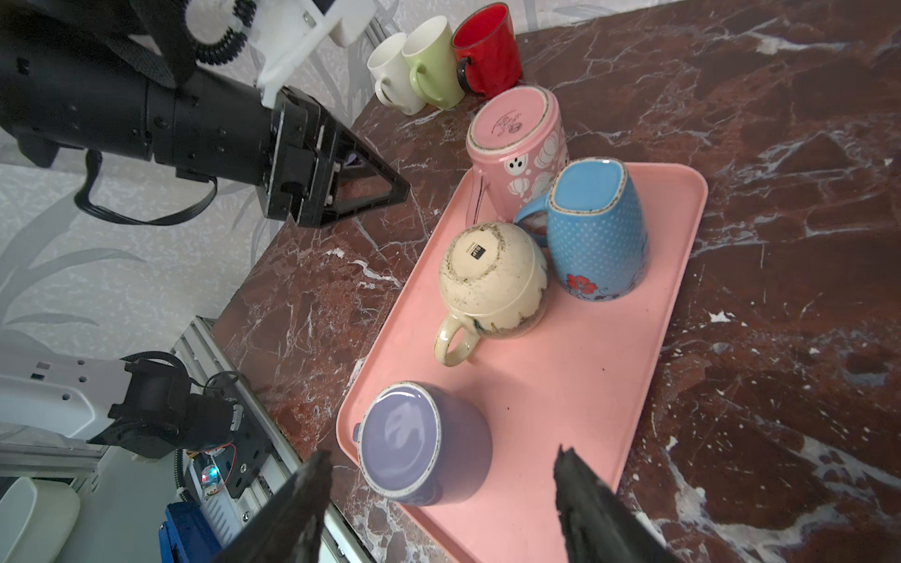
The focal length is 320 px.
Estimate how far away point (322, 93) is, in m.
0.735
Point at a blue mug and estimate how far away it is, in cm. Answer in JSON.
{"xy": [596, 241], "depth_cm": 23.3}
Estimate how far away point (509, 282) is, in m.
0.255
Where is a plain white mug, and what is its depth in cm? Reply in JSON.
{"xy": [395, 69], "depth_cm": 53.0}
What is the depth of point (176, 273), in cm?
62.9
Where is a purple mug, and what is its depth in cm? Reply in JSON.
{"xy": [423, 437], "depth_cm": 22.4}
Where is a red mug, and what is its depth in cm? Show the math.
Position in the image: (489, 67)
Opposite edges: (457, 57), (517, 46)
Size in pixels = √((517 − 457)² + (57 − 46)²) = 61 px
Real size ≈ 9.0 cm
Distance from the camera = focal length × real size ÷ size in pixels = 320 × 9.0 ÷ 61 = 47.2 cm
